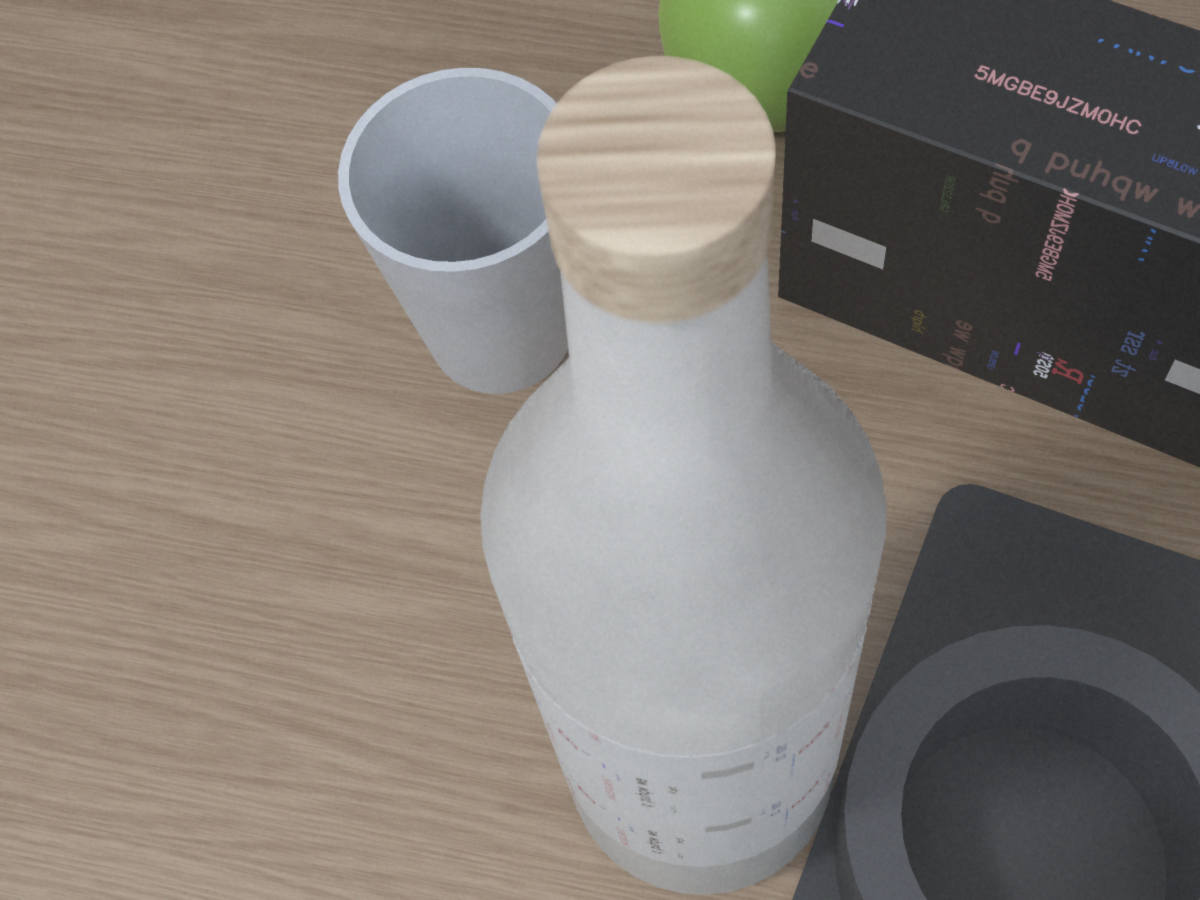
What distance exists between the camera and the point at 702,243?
0.676 ft

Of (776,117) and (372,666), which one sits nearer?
(372,666)

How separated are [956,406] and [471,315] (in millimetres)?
157

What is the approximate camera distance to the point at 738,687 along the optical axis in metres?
0.299

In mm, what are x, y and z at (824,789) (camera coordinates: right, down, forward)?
(57, 87, 431)

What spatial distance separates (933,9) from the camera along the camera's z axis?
455 millimetres

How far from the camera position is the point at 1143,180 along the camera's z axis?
42.8cm

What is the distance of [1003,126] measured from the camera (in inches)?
17.23

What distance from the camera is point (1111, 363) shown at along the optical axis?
0.486m

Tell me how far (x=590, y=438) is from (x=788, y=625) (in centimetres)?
5.4

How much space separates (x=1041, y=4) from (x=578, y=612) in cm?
25.0

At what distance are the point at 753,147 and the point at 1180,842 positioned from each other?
0.306 m

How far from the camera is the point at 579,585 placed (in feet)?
0.946

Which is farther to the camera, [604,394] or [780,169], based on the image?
[780,169]

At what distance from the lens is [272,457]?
21.14 inches

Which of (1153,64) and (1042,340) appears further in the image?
(1042,340)

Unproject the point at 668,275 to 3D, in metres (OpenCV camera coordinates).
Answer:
(0.009, -0.022, 0.210)

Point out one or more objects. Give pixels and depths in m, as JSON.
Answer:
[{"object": "bottle", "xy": [681, 495], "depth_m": 0.266}]
